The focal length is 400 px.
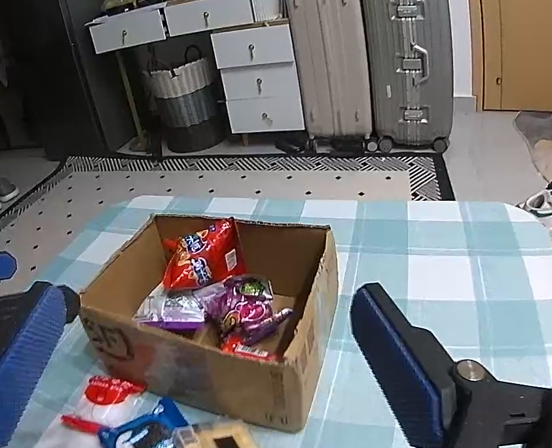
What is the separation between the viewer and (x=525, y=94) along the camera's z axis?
1.84 meters

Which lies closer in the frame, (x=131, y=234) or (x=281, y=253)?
(x=281, y=253)

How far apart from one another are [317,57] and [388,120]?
1.295ft

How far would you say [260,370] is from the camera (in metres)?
0.26

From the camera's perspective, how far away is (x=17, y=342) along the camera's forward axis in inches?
3.08

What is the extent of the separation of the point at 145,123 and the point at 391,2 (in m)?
1.44

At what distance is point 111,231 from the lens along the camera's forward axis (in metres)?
0.60

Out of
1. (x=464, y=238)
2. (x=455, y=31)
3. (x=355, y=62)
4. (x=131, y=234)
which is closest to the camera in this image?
(x=464, y=238)

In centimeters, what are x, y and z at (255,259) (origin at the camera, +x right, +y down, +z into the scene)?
(-2.0, 3.7, 41.4)

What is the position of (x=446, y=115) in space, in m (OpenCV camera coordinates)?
(0.729, -0.429, 1.540)

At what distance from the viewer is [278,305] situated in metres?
0.42

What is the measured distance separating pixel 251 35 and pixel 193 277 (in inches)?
56.79

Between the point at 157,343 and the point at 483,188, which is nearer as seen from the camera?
the point at 157,343

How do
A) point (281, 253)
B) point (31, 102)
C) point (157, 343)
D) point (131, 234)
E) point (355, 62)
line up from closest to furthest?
point (157, 343) < point (281, 253) < point (131, 234) < point (355, 62) < point (31, 102)

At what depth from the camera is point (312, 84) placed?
1.62 meters

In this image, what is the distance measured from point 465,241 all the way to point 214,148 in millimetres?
1627

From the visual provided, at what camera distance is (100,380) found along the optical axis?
334 millimetres

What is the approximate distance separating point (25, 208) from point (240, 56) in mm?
1256

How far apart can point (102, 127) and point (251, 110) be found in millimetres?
826

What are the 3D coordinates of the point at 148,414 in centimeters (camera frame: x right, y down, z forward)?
(-10.1, 16.5, 30.4)

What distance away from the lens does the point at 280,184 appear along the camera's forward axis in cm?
158.3

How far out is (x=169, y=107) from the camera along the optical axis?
1.84 metres

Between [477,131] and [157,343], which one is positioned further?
[477,131]
